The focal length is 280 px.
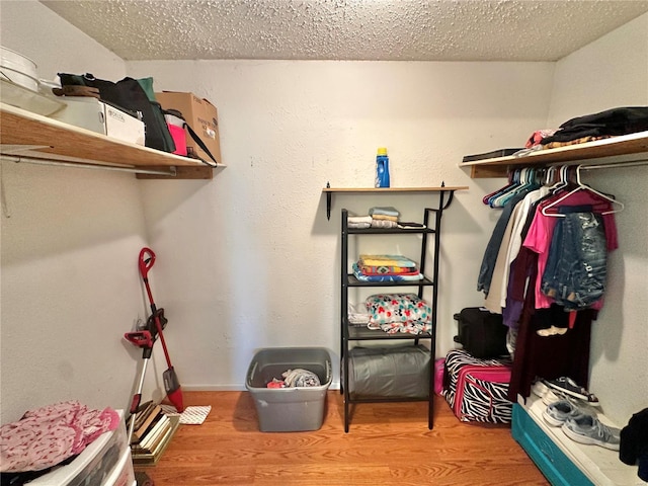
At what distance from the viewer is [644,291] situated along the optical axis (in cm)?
126

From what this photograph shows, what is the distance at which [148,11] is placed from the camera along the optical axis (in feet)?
4.13

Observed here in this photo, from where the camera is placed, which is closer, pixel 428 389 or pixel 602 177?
pixel 602 177

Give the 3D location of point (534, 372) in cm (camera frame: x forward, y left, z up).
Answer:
(147, -111, -68)

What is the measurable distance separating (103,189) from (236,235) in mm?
733

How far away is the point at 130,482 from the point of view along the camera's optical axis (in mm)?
1138

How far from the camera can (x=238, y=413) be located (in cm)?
183

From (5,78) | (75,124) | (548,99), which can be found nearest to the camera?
(5,78)

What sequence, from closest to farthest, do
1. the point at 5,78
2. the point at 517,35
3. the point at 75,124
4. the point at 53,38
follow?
the point at 5,78, the point at 75,124, the point at 53,38, the point at 517,35

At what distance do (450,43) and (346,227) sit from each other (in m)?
1.15

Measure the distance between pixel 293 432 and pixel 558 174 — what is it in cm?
204

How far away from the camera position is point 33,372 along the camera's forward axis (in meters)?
1.08

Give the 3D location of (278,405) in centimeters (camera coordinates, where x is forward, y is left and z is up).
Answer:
(161, 26, -94)

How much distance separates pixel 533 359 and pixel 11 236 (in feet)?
7.78

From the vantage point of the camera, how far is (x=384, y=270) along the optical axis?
5.37 ft

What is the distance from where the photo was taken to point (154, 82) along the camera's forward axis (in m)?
1.68

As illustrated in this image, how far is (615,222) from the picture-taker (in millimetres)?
1350

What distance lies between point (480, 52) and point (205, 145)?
1.66 metres

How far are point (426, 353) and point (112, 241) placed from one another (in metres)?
1.97

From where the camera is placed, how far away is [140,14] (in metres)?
1.28

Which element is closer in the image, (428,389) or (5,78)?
(5,78)

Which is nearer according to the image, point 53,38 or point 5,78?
point 5,78

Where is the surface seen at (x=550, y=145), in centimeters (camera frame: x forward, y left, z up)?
(119, -97, 42)
